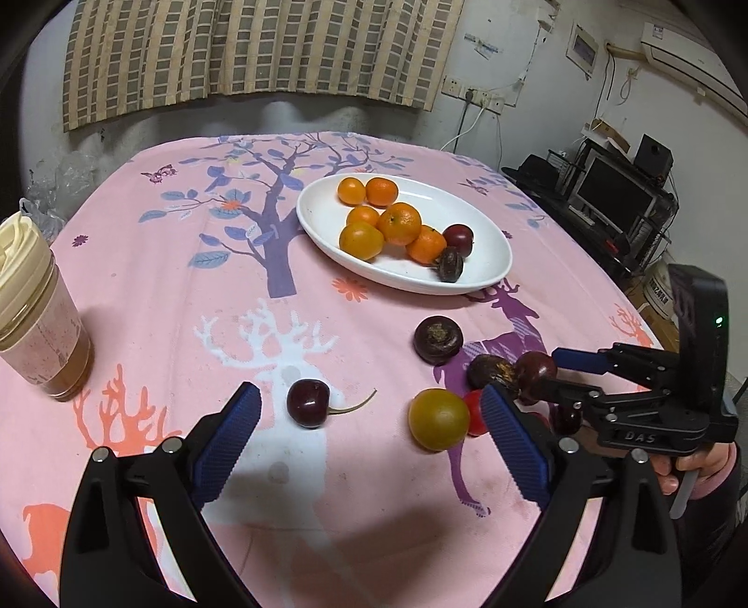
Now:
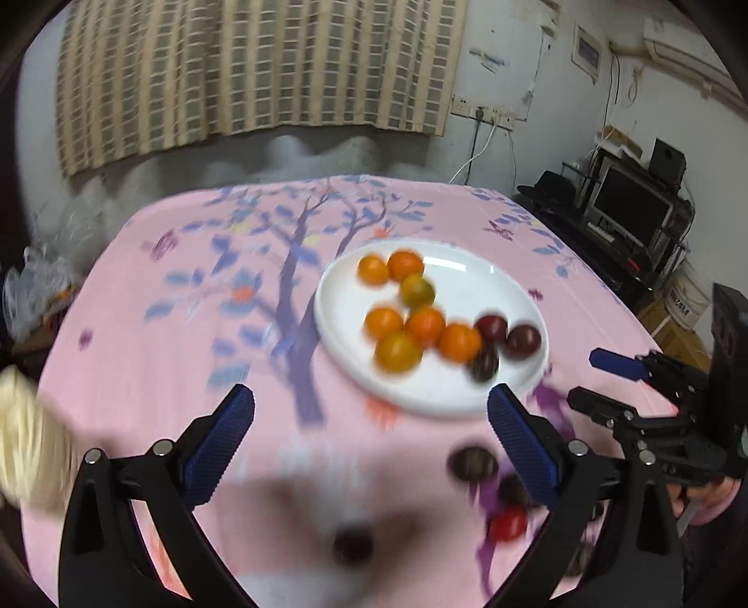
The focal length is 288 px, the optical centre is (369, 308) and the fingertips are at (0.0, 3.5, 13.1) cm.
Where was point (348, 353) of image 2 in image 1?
[323, 239]
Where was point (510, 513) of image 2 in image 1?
[472, 399]
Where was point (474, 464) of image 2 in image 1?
[437, 332]
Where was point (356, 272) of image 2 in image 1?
[335, 191]
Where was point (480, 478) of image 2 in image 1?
[443, 352]
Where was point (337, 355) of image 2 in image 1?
[313, 238]
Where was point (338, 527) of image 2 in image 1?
[294, 384]
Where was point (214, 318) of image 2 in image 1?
[203, 221]
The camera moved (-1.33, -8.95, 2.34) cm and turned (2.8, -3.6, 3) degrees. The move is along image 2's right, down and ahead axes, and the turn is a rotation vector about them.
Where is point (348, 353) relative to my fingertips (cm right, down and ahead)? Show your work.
In image 1: (323, 239)
Lens distortion: small
Corrected for the turn = (323, 239) rotated by (-2.8, 3.6, -3) degrees = (339, 256)
Disparity in y = 256 - 353 = -97 px
Pixels from centre = 256 - 308 = -52 px
Depth = (focal length * move down - pixels from centre * move ahead) / disparity = (288 * (-8.95) - (-52) * 2.34) / (-97) = (-2577.6 - (-121.68)) / (-97) = -2455.92 / (-97) = 25.3 cm
Right of the camera = (x - centre x) * depth / focal length = (348 - 369) * 25.3 / 288 = -1.8 cm
Down from the camera = (y - centre y) * depth / focal length = (353 - 308) * 25.3 / 288 = 4.0 cm
Offset = (right, down, depth) - fingertips = (-1.8, 4.0, 25.3) - (0.0, 3.5, 13.1) = (-1.8, 0.5, 12.2) cm
Between the fingers? no
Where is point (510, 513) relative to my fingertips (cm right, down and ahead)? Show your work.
In image 1: (472, 399)
Lens distortion: too large to triangulate
Depth by eye ≈ 15.0 cm
Right of the camera ≈ 10.2 cm
Down from the camera ≈ 14.9 cm
Offset = (right, down, depth) - fingertips = (10.2, 14.9, 15.0) - (0.0, 3.5, 13.1) = (10.2, 11.4, 1.9) cm
Between the fingers? no
